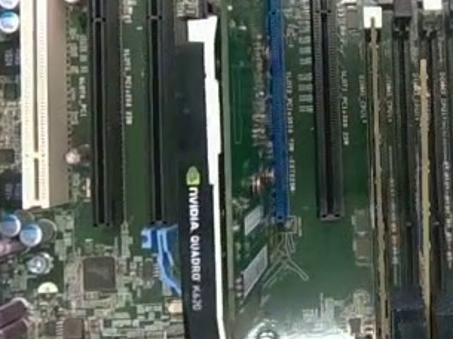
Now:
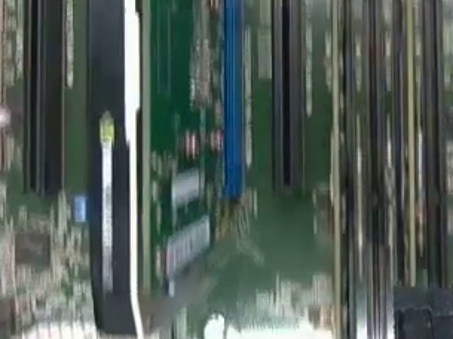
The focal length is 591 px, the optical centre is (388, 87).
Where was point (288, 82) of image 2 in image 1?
[329, 119]
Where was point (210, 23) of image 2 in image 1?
[262, 70]
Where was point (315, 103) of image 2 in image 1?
[351, 136]
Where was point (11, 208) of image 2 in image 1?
[78, 237]
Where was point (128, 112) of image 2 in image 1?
[211, 162]
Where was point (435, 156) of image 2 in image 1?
out of view
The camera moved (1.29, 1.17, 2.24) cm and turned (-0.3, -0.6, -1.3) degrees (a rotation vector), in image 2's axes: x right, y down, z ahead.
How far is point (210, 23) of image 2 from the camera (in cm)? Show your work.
In image 1: (262, 70)
Lens distortion: small
Corrected for the turn = (262, 70) rotated by (0.3, 0.6, 1.3) degrees = (269, 64)
Shift in x = 269 − 210 = 59 px
Pixels from centre = 269 − 388 = -119 px
Depth = (focal length × move right − pixels from centre × move ahead) ÷ shift = (591 × 1.29 − (-119) × 2.24) ÷ 59 = (762.39 − (-266.56)) ÷ 59 = 1028.95 ÷ 59 = 17.4 cm
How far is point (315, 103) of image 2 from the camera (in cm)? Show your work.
In image 1: (351, 136)
Lens distortion: small
Corrected for the turn = (351, 136) rotated by (0.3, 0.6, 1.3) degrees = (356, 132)
Shift in x = 356 − 315 = 41 px
Pixels from centre = 356 − 388 = -32 px
Depth = (focal length × move right − pixels from centre × move ahead) ÷ shift = (591 × 1.29 − (-32) × 2.24) ÷ 41 = (762.39 − (-71.68)) ÷ 41 = 834.07 ÷ 41 = 20.3 cm
